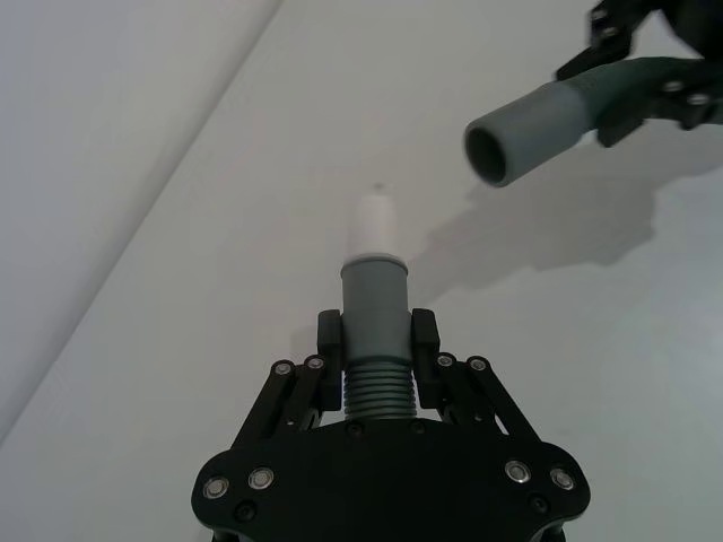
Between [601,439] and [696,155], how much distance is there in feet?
0.636

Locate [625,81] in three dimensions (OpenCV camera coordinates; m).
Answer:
(0.094, -0.068, 0.156)

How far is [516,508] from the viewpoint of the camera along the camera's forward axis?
92 millimetres

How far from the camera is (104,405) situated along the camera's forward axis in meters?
0.232

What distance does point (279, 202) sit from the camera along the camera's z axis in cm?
29.1

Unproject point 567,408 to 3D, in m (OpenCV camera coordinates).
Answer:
(0.097, 0.063, 0.206)

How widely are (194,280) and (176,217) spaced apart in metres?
0.056

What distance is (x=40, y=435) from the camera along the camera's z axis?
22.7 centimetres

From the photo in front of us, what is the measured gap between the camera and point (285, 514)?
0.091m

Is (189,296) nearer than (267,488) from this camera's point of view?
No

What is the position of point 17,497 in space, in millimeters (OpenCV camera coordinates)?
(-164, 108, 211)

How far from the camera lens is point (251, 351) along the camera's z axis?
24.0cm

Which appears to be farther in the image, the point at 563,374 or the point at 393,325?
the point at 563,374

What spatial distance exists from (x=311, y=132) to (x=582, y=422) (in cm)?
25.0

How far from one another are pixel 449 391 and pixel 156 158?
12.47 inches

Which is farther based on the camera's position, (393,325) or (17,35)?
(17,35)

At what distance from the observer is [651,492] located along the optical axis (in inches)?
7.27

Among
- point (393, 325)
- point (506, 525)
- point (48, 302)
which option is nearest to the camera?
point (506, 525)

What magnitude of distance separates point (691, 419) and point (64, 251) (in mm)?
377

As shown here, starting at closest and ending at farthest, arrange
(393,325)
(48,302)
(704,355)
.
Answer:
(393,325)
(704,355)
(48,302)

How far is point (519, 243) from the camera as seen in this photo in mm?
257

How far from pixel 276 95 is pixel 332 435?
1.005 feet

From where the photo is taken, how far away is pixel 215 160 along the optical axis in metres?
0.319
